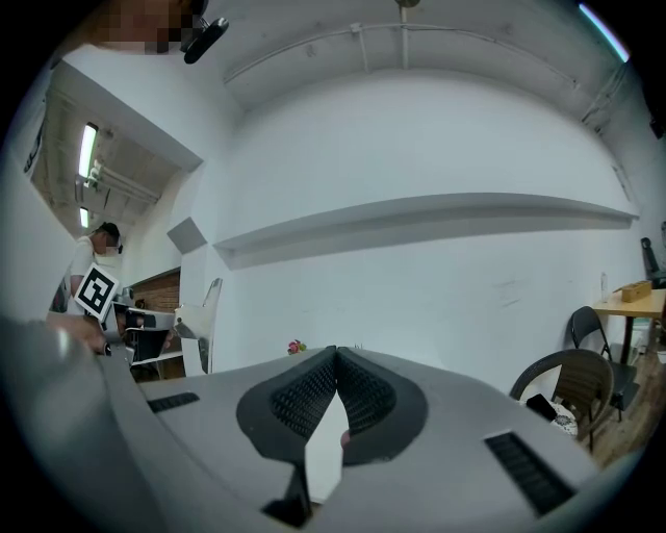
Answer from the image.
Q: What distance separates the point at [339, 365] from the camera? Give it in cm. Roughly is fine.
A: ~10 centimeters
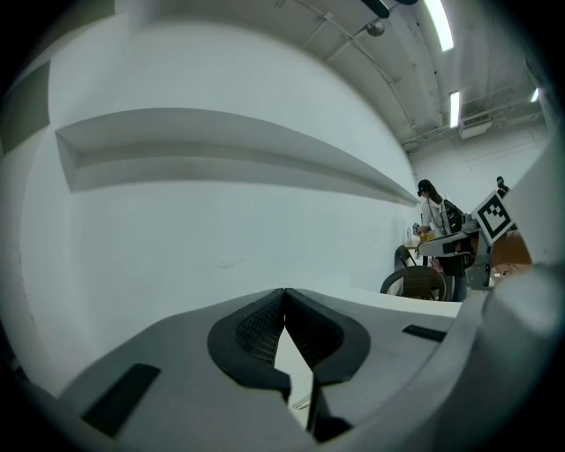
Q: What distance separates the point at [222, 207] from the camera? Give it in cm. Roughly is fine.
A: ~43 centimeters
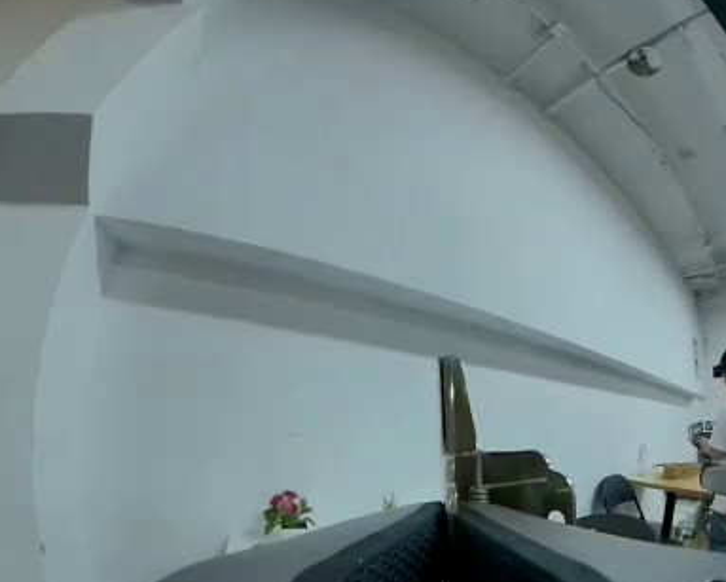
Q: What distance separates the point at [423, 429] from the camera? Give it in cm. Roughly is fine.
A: ~89 centimeters
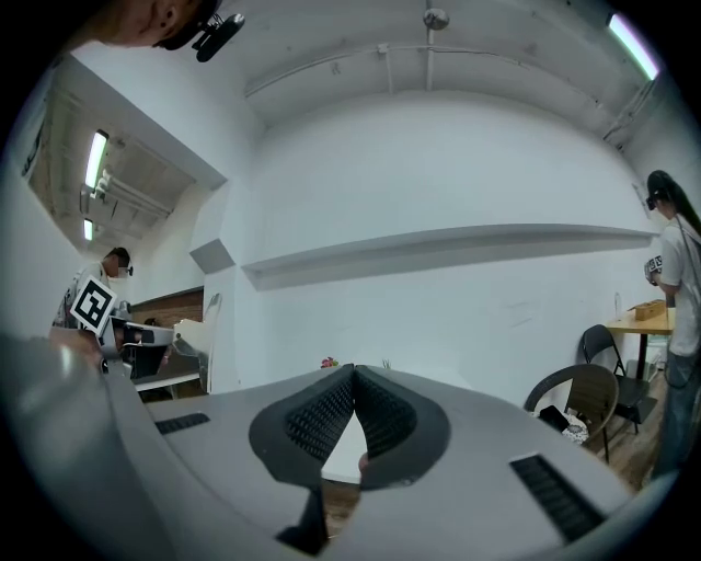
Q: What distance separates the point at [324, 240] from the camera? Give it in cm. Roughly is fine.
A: ~89 centimeters
